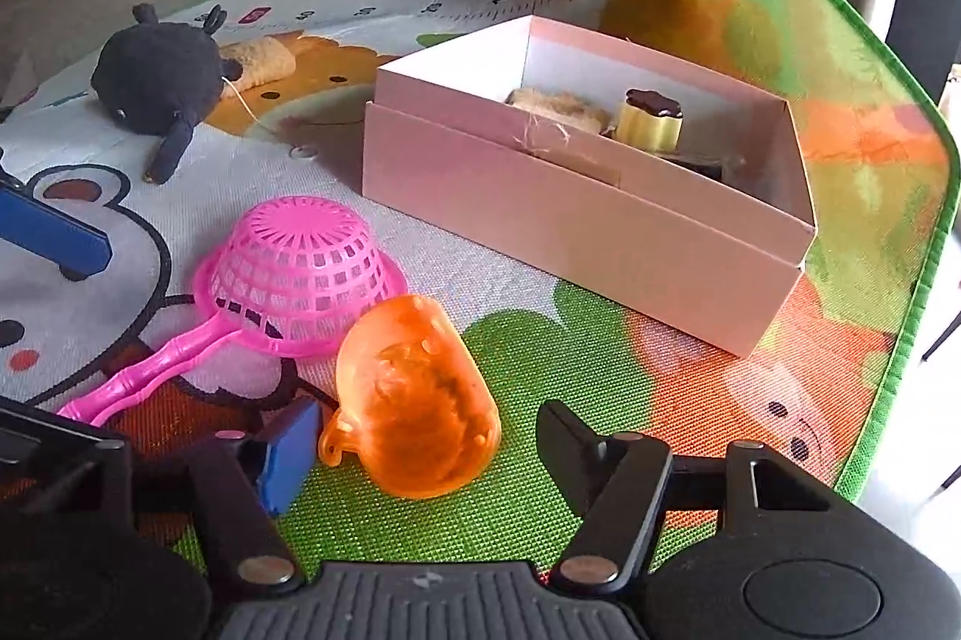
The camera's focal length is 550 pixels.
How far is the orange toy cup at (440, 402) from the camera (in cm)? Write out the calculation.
Actual size ≈ 4.3 cm
Edge pixels: (335, 382), (498, 414)
Size in the image = √((498 − 335)² + (414 − 382)²) = 166 px
Distance from the camera = focal length × actual size ÷ size in the image = 550 × 4.3 ÷ 166 = 14.2 cm
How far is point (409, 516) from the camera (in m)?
0.14
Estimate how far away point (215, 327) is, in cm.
18.6
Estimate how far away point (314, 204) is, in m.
0.20
